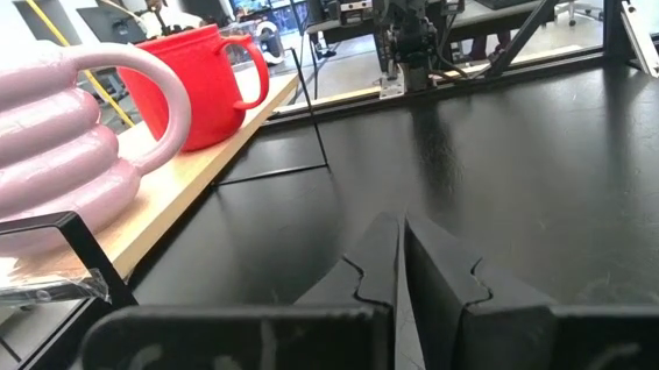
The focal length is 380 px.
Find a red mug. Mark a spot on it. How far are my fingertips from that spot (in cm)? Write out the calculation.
Where the fingertips would meet: pixel (401, 230), depth ~ 11.0 cm
Red mug: pixel (191, 51), depth ~ 28.7 cm
Forward = object depth - fingertip depth = 28.7 - 11.0 = 17.7 cm
Right of the fingertips ~ -14.4 cm
Down from the fingertips ~ -10.5 cm
Distance = sqrt(forward**2 + right**2 + down**2) = sqrt(17.7**2 + (-14.4)**2 + (-10.5)**2) = 25.1 cm
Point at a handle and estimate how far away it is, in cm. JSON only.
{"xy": [108, 54], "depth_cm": 22.7}
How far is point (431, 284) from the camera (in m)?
0.078
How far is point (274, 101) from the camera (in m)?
0.442
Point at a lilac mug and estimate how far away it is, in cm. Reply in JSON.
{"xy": [58, 171], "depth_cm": 19.7}
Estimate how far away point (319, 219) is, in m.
0.455
